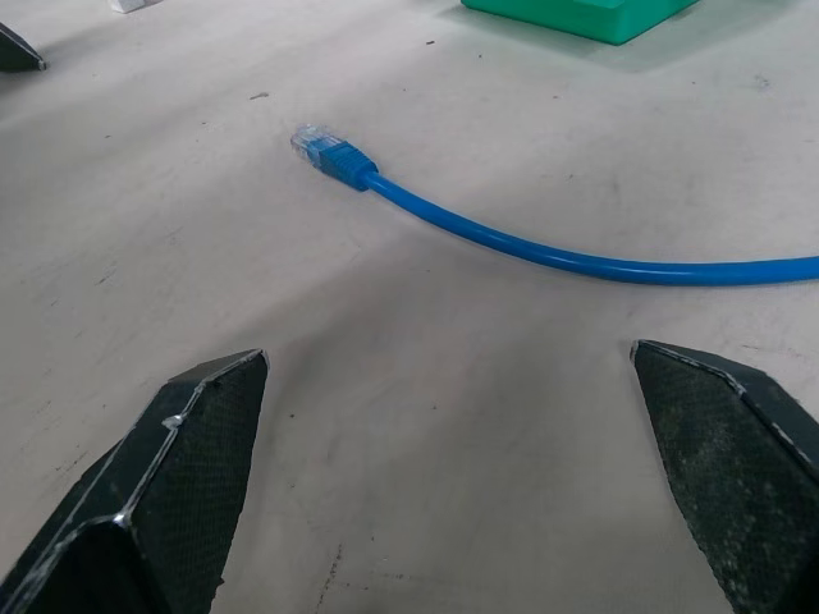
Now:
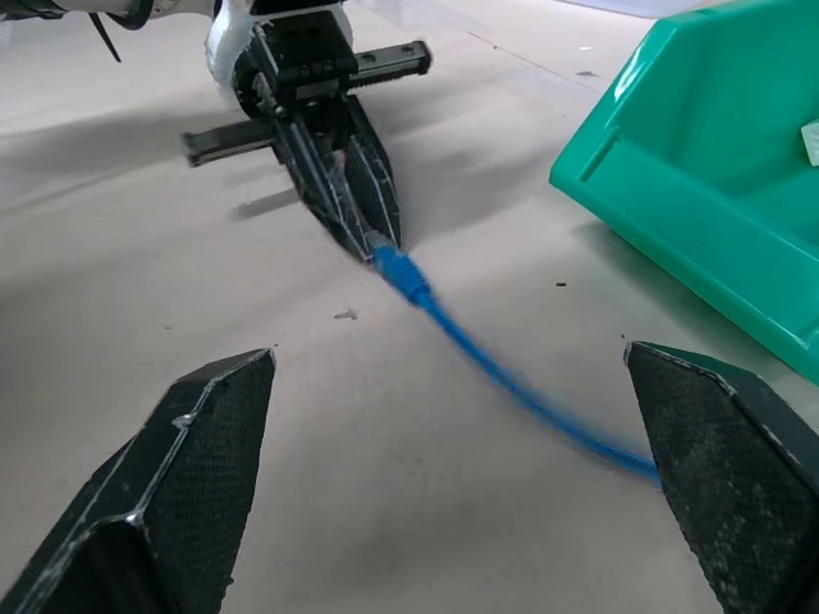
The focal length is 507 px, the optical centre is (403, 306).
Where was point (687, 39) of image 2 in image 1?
out of view
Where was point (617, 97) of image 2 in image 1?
out of view
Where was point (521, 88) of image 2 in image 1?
out of view
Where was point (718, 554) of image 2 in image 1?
on the gripper
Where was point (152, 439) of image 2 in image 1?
on the gripper
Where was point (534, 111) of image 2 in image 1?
out of view
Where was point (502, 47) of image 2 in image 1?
out of view
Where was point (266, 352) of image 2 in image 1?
on the gripper
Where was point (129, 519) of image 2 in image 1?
on the gripper
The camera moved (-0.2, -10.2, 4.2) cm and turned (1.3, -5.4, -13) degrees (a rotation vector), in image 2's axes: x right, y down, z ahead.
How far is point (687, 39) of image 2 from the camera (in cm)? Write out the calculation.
Match in image 1: out of view, so can't triangulate
Depth by eye ≈ 16.8 cm
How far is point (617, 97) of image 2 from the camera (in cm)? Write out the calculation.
Match in image 1: out of view, so can't triangulate
Depth by eye ≈ 17.2 cm
